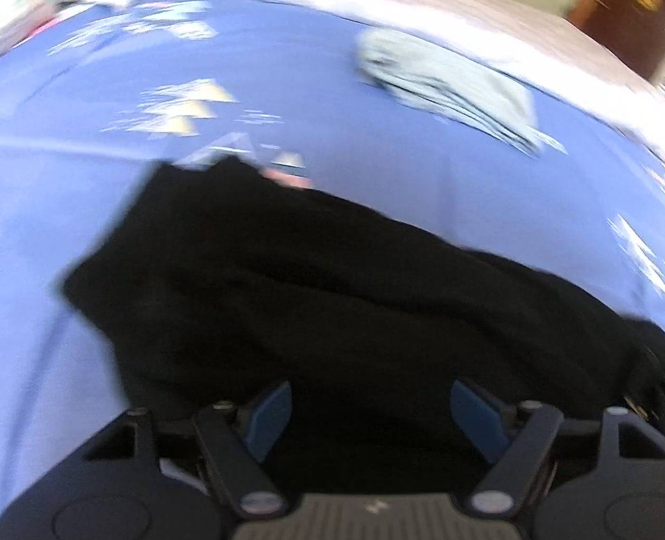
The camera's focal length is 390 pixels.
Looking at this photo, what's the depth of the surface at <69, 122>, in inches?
I'd say 12.5 in.
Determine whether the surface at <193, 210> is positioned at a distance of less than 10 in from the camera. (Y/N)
Y
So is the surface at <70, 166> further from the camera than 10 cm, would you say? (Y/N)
Y
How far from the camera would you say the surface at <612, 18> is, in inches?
Somewhere near 63.9 in.
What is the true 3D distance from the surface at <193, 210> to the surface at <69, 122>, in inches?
About 10.5 in.
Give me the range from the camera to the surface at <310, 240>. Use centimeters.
It's 20.9 cm away.
